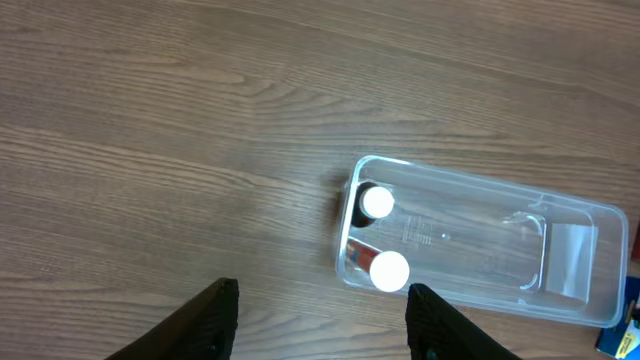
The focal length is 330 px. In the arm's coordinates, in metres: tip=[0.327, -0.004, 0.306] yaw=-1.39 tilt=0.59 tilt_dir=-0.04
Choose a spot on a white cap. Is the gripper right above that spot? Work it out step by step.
White cap: at (390, 265)
Spot straight below the gripper: (282, 237)
Offset right in the picture ≈ 0.087 m
Offset up in the picture ≈ -0.016 m
Picture right, in the arm's axes = (cos(yaw), sin(yaw)) = (cos(-1.39), sin(-1.39)) = (0.180, -0.984)
Picture up, in the arm's axes = (-sin(yaw), cos(yaw)) = (0.984, 0.180)
Move = offset right * picture right + offset up * picture up = 0.087 * (0.180, -0.984) + (-0.016) * (0.984, 0.180) = (0.000, -0.088) m
Goal = tip + move = (0.327, -0.004) + (0.000, -0.088) = (0.327, -0.092) m
Distance to move = sqrt(0.000^2 + (-0.088)^2) = 0.088 m
Lined up (within 0.02 m)? 0.088 >= 0.02, so no
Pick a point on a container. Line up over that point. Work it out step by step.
Container: at (514, 248)
Spot straight below the gripper: (282, 237)
Offset right in the picture ≈ 0.317 m
Offset up in the picture ≈ -0.013 m
Picture right, in the arm's axes = (cos(yaw), sin(yaw)) = (cos(-1.39), sin(-1.39)) = (0.180, -0.984)
Picture up, in the arm's axes = (-sin(yaw), cos(yaw)) = (0.984, 0.180)
Move = offset right * picture right + offset up * picture up = 0.317 * (0.180, -0.984) + (-0.013) * (0.984, 0.180) = (0.044, -0.314) m
Goal = tip + move = (0.327, -0.004) + (0.044, -0.314) = (0.371, -0.318) m
Distance to move = sqrt(0.044^2 + (-0.314)^2) = 0.317 m
Lined up already (within 0.02 m)? 0.317 >= 0.02, so no
